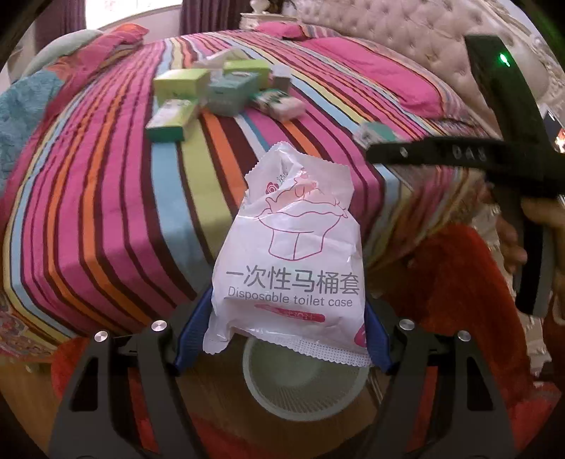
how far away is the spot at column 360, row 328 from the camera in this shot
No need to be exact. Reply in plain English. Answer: Maybe 8 centimeters.
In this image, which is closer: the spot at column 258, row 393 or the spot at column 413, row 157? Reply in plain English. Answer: The spot at column 413, row 157, it seems.
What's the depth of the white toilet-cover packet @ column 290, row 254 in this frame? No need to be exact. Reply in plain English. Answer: Estimated at 9 centimeters.
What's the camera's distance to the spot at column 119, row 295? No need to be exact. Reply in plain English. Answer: 18 centimeters from the camera.
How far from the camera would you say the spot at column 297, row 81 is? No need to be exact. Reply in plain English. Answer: Maybe 39 centimeters.
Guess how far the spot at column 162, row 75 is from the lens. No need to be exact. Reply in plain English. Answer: I'd say 24 centimeters.
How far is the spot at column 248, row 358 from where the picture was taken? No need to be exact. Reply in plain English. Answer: Its depth is about 34 centimeters.
